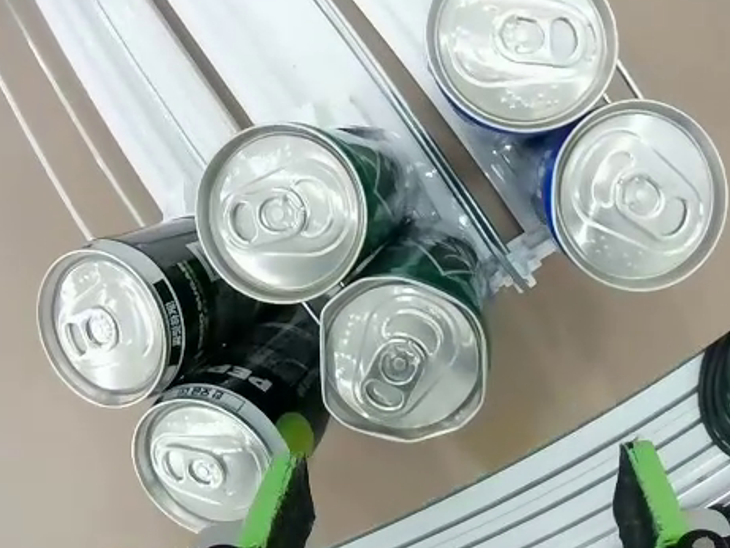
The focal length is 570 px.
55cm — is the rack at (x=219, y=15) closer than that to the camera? yep
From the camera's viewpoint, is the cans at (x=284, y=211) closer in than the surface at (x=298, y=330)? yep
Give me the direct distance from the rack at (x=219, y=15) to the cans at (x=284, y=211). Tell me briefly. The rack at (x=219, y=15) and the cans at (x=284, y=211) are 18.3cm apart.
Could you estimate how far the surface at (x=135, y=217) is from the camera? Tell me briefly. Relative to the camera, the surface at (x=135, y=217) sits at a depth of 32.4cm.
